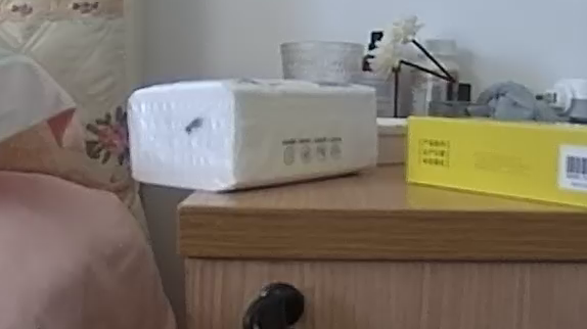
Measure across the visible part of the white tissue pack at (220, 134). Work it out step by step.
Real size ≈ 15.5 cm
Opposite edges: (130, 140), (377, 126)
Apparent size = √((377 - 130)² + (140 - 126)²) = 247 px
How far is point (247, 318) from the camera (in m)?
0.339
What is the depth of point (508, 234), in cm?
35.9
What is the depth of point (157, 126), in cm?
41.6
